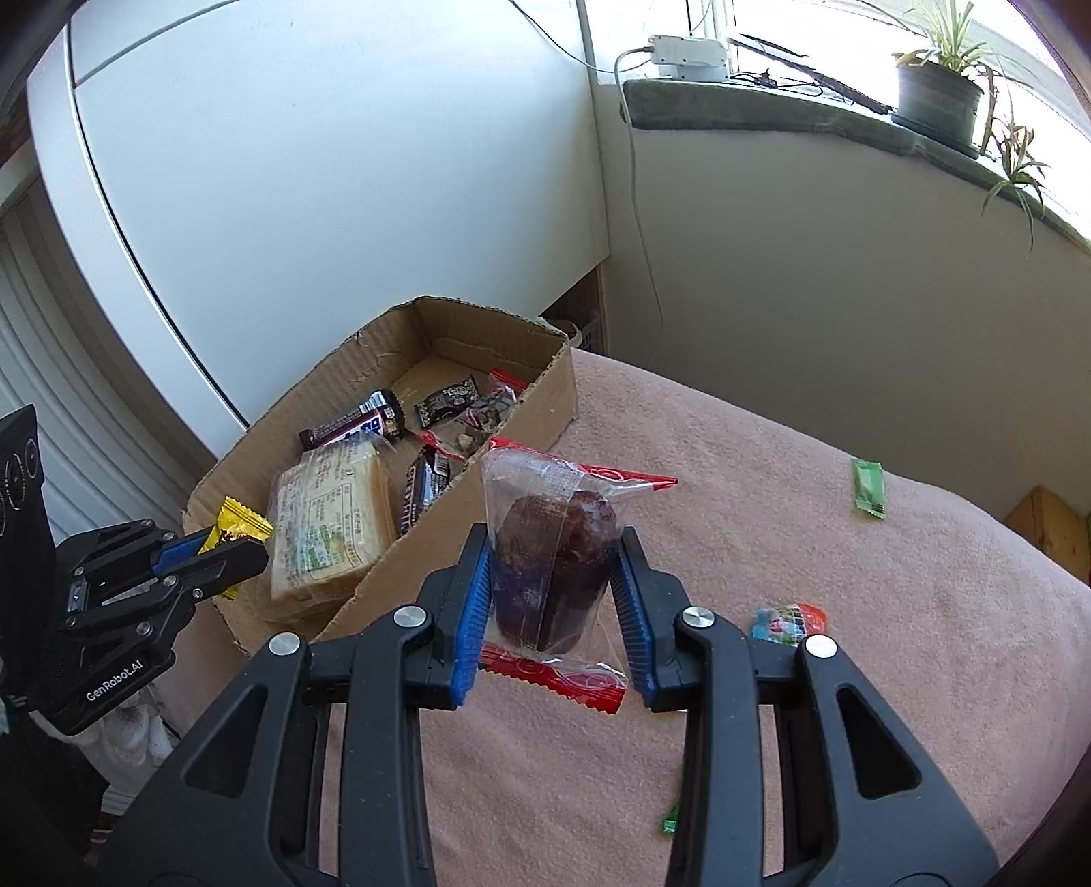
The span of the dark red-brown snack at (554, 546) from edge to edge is 29mm.
